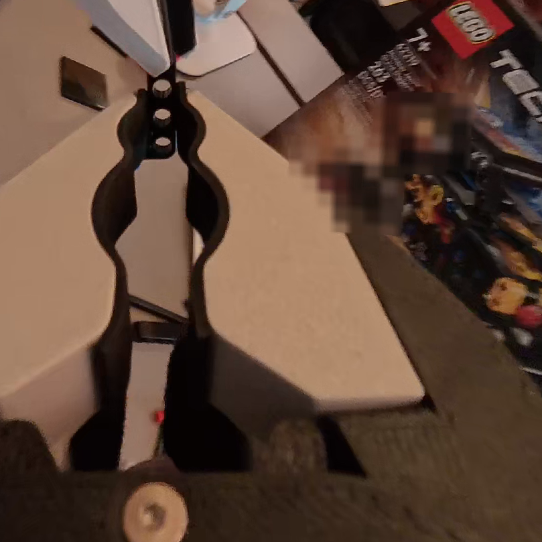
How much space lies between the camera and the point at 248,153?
4.12 inches

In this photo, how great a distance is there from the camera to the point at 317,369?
7.4cm

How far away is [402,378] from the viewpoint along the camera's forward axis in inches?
2.96

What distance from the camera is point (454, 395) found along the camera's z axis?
0.07 m

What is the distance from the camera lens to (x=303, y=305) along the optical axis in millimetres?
80

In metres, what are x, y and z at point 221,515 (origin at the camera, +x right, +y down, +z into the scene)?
(-0.006, 0.021, 0.056)

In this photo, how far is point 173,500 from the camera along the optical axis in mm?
57

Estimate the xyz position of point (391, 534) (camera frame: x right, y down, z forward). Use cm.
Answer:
(0.9, 2.2, 5.9)

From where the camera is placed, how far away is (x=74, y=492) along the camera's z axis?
2.15 inches

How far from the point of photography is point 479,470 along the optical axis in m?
0.07

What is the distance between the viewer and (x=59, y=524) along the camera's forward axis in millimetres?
53
